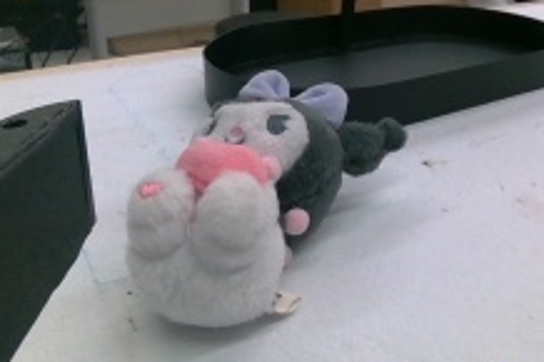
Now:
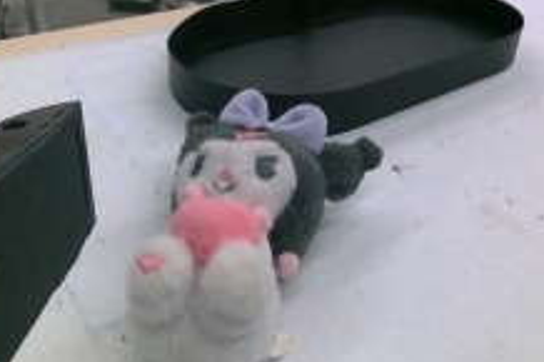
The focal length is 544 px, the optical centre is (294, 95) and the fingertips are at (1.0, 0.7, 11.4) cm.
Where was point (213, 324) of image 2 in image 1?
[208, 252]
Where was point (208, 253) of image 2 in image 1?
[208, 183]
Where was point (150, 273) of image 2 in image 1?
[149, 198]
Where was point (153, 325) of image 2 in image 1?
[149, 253]
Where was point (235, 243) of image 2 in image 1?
[236, 174]
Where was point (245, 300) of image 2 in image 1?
[240, 223]
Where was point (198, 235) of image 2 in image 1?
[200, 168]
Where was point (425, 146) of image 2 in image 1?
[459, 145]
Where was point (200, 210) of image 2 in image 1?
[205, 148]
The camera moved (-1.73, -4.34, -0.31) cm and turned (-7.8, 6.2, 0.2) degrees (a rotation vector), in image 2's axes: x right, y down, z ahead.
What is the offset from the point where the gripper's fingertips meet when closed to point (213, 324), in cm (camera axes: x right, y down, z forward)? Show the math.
Match in image 1: (208, 252)
Lens distortion: small
Without the rotation = (208, 252) rotated by (7.8, -6.2, -0.2) degrees = (150, 177)
Shift in y = 177 − 324 = -147 px
Pixels from centre = 177 − 95 = 82 px
Depth = (focal length × move down − pixels from centre × move ahead) / shift = (544 × (-4.34) − 82 × (-0.31)) / (-147) = (-2360.96 − (-25.42)) / (-147) = -2335.54 / (-147) = 15.9 cm
Right of the camera = (x − centre x) × depth / focal length = (213 − 294) × 15.9 / 544 = -2.4 cm
Down from the camera = (y − centre y) × depth / focal length = (324 − 95) × 15.9 / 544 = 6.7 cm
From the fingertips = (right, down, depth) − fingertips = (-2.4, 6.7, 15.9) − (1.0, 0.7, 11.4) = (-3.4, 6.0, 4.5) cm
Would closing now pinch that exact spot? no
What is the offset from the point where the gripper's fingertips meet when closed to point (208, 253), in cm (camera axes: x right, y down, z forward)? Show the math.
Match in image 1: (208, 183)
Lens distortion: small
Without the rotation = (208, 183) rotated by (7.8, -6.2, -0.2) degrees = (148, 110)
Shift in y = 110 − 253 = -143 px
Pixels from centre = 110 − 95 = 15 px
Depth = (focal length × move down − pixels from centre × move ahead) / shift = (544 × (-4.34) − 15 × (-0.31)) / (-143) = (-2360.96 − (-4.65)) / (-143) = -2356.31 / (-143) = 16.5 cm
Right of the camera = (x − centre x) × depth / focal length = (208 − 294) × 16.5 / 544 = -2.6 cm
Down from the camera = (y − centre y) × depth / focal length = (253 − 95) × 16.5 / 544 = 4.8 cm
From the fingertips = (right, down, depth) − fingertips = (-2.6, 4.8, 16.5) − (1.0, 0.7, 11.4) = (-3.6, 4.1, 5.1) cm
Would closing now pinch that exact spot? no
